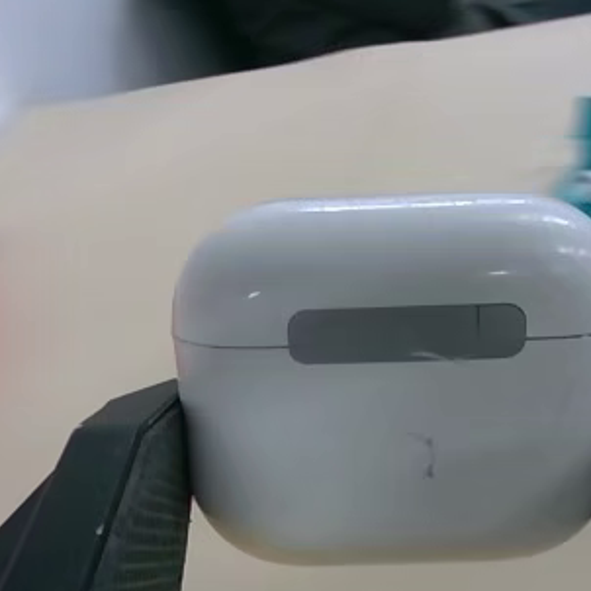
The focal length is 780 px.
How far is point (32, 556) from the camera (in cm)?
6.4
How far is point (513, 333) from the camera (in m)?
0.08
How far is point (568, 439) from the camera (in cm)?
8.7
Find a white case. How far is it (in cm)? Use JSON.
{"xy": [372, 421], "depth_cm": 8.8}
